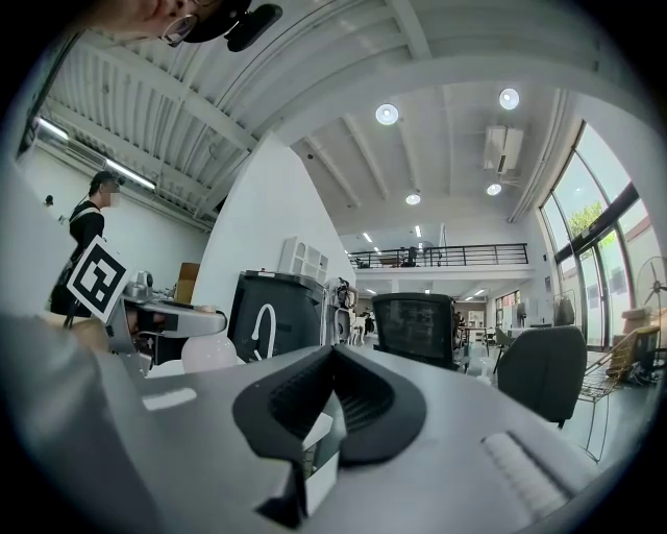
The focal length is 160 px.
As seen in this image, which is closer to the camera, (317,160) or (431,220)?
(317,160)

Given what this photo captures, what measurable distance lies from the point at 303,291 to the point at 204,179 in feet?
9.423

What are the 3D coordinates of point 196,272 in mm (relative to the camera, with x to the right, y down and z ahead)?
(-1620, 72, 1507)

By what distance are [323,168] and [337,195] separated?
1420mm

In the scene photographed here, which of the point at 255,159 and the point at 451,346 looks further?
the point at 255,159

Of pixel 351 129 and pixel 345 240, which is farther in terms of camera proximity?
pixel 345 240

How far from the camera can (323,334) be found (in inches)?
46.72

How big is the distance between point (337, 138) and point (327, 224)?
313.5 centimetres

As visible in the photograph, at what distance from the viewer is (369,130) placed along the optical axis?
12.344 ft

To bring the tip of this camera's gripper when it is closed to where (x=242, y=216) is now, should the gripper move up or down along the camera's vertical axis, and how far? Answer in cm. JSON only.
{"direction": "up", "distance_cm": 42.1}

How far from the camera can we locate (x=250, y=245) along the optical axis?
110.5 centimetres

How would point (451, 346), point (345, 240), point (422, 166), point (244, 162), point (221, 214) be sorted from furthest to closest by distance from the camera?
point (345, 240), point (422, 166), point (244, 162), point (221, 214), point (451, 346)

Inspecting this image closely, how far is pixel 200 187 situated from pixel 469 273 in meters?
7.494

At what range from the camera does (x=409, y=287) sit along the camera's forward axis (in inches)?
234.22

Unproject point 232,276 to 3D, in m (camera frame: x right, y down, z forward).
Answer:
(-0.702, 0.071, 0.983)

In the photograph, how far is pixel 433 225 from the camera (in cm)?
591.3

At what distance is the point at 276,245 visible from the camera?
2.267 m

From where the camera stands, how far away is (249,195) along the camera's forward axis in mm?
1066

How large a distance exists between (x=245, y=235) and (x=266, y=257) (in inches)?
43.25

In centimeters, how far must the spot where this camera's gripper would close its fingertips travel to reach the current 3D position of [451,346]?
78.0

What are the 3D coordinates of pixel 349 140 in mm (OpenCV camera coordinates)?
(489, -3965, 4148)

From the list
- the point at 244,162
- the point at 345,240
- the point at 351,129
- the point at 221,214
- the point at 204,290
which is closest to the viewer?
the point at 204,290

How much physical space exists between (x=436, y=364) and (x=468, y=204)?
6.782 meters

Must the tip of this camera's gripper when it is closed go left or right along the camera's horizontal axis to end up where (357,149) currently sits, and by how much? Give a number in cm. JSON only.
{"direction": "right", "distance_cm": 78.9}

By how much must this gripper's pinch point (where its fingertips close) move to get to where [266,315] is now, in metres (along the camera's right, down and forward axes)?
(-0.416, 0.252, 0.808)

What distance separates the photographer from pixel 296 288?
3.146 feet

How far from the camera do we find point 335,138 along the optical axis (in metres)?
4.121
